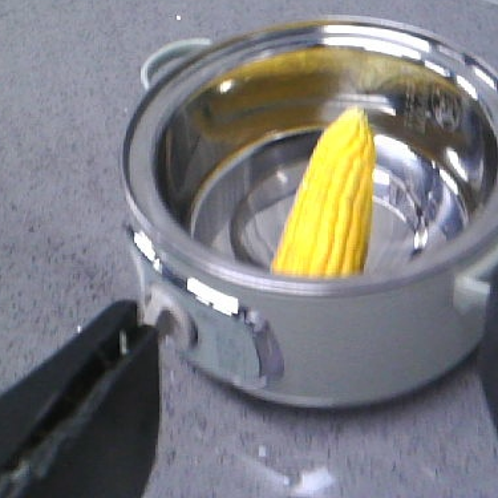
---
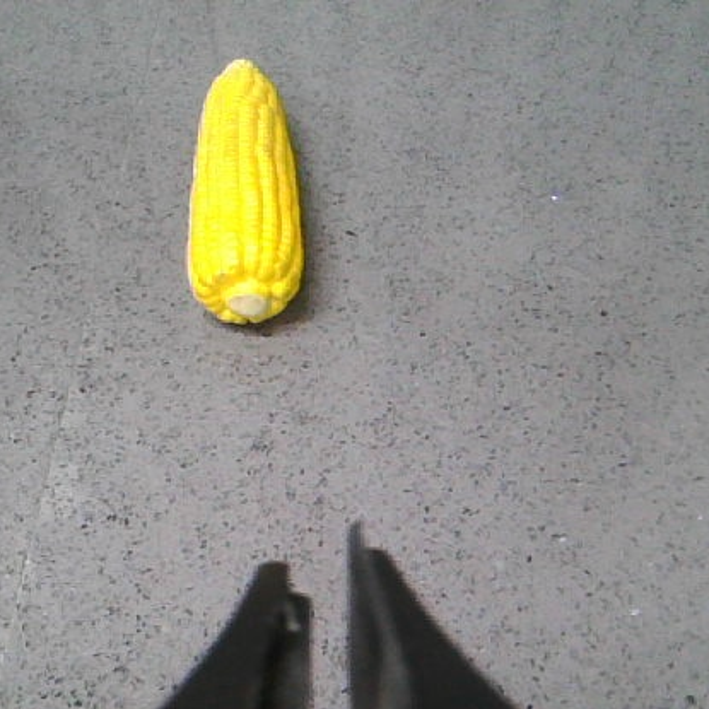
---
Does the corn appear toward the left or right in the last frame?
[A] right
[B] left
B
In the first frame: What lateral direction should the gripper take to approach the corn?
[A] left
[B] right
B
